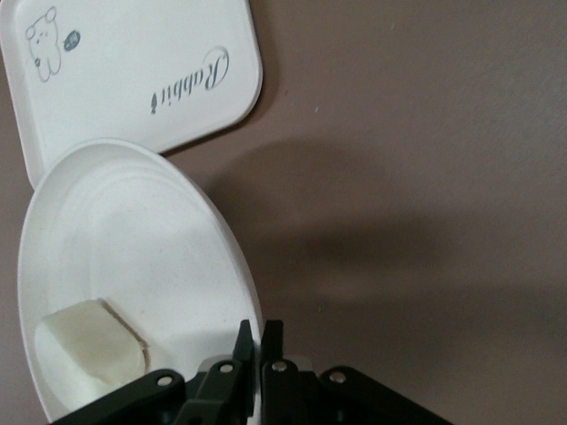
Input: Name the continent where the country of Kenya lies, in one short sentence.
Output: Kenya lies in Africa.
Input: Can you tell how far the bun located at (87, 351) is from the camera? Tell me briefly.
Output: The bun located at (87, 351) sits about 19 cm away.
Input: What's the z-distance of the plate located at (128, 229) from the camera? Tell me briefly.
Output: It's 21 cm away.
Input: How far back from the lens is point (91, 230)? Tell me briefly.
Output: About 23 cm from the camera.
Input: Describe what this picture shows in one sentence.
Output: A black gripper is at the edge of a white round dish holding a pale, blocky item, next to a white tray with printed drawings and text, all on a brown surface.
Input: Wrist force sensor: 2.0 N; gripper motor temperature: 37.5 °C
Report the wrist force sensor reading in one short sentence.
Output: The wrist force sensor reads 2.0 N.
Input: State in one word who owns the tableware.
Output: Unknown
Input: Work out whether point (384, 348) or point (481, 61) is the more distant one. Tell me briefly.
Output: Point (384, 348) is the more distant one.
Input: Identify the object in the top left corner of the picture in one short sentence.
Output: It is a white tray with rounded corners, printed with a cartoon animal and some lettering.
